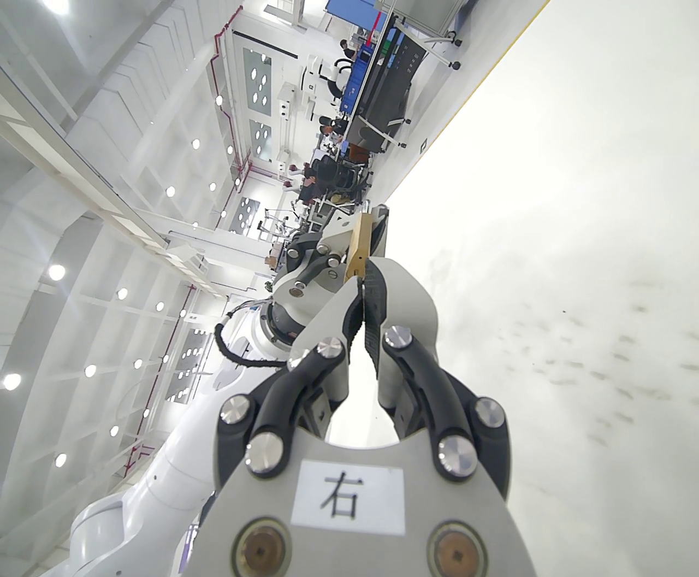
Where along the depth axis is the spot at pixel column 451, row 240, counting from the camera? Roughly is fine.
Its depth is about 32cm.

How far off is the spot at pixel column 143, row 312 from whoever took this picture? Roughly is fine.
Depth: 494cm.

Along the viewing direction, how far away is the spot at pixel column 592, row 277? Roughly is fine.
Roughly 15cm.

